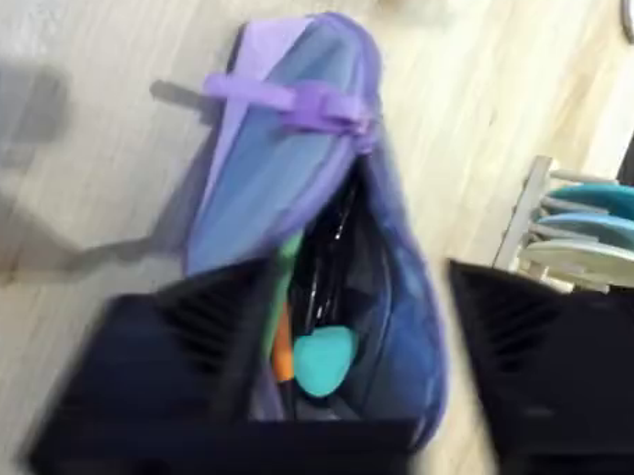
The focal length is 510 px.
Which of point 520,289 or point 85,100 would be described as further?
point 85,100

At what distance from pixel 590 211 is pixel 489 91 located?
128 millimetres

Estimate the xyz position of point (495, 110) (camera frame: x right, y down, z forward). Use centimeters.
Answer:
(13.7, -9.8, 38.3)

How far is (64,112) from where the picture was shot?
0.697ft

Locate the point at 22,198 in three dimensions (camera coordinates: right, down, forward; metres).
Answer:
(-0.116, -0.016, 0.212)

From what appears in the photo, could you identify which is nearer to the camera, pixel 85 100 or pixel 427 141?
pixel 85 100

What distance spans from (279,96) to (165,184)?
73mm

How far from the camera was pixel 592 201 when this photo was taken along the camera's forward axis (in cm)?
39.4

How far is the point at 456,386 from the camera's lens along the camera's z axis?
45.0 centimetres

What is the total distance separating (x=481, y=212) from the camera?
15.95 inches

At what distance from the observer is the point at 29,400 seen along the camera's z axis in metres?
0.234

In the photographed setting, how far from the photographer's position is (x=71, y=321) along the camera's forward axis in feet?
0.775

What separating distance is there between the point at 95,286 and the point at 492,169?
0.983ft

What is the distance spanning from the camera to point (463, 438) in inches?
18.93

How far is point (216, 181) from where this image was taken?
9.56 inches

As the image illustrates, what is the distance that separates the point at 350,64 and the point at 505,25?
8.37 inches

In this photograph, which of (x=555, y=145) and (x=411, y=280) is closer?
(x=411, y=280)

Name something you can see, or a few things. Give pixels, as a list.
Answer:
- green pen (283, 262)
- orange pen (280, 344)
